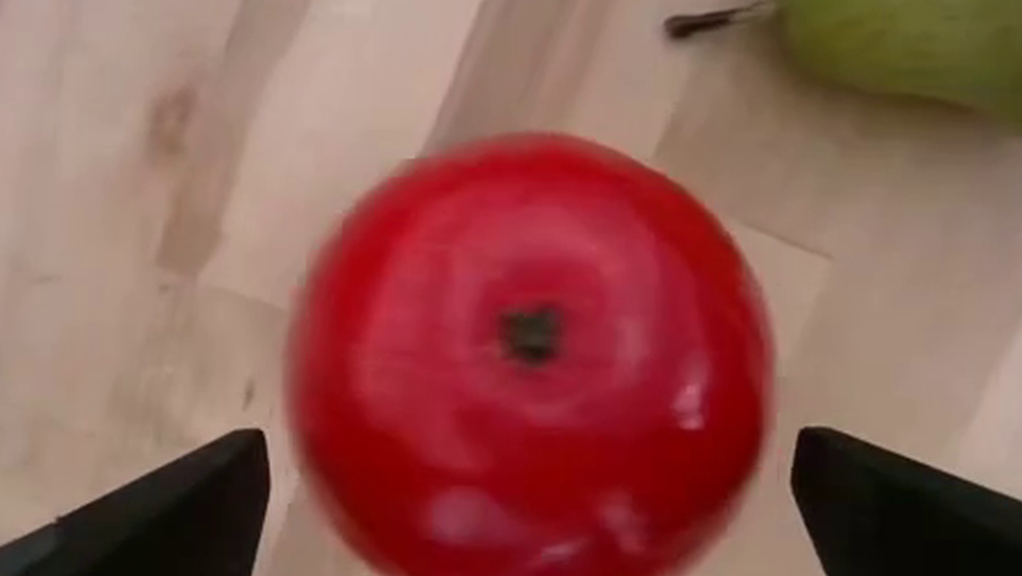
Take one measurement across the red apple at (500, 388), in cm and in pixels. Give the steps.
Actual size ≈ 6.6 cm
Endpoints: (297, 436), (765, 326)
Apparent size = √((765 − 297)² + (436 − 326)²) = 481 px
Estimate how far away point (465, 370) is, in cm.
8.8
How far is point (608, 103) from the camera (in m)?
0.165
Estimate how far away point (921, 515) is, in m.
0.078
